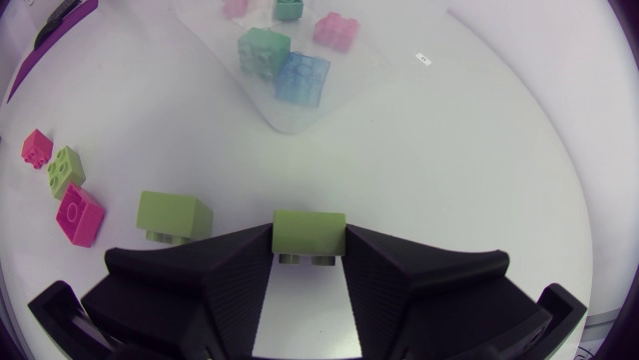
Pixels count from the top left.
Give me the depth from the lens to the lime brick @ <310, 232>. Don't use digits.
Four inches
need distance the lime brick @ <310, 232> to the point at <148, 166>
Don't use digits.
Five inches
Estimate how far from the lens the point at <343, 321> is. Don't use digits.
Four inches
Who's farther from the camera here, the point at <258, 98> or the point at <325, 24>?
The point at <325, 24>
